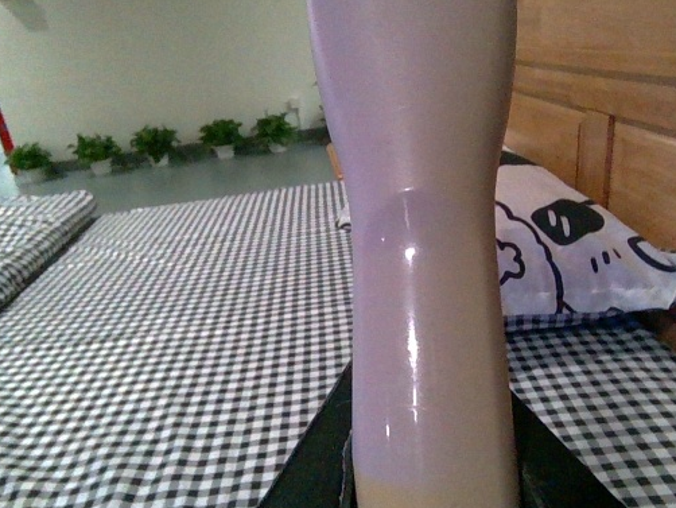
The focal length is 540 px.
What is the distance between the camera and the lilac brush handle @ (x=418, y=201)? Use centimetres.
Depth: 8.4 cm.
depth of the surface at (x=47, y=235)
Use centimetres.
Close to 122.0 cm.
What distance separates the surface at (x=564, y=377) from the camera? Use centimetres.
Its depth is about 59.5 cm.
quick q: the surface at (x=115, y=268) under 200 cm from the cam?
yep
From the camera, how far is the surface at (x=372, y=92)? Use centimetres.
Roughly 9.2 cm.
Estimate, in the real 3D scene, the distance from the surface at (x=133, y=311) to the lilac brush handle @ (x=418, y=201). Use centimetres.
About 92.9 cm apart.
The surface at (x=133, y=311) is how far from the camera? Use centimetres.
I'd estimate 93.4 cm.
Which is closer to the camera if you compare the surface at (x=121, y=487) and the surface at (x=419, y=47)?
Going with the surface at (x=419, y=47).
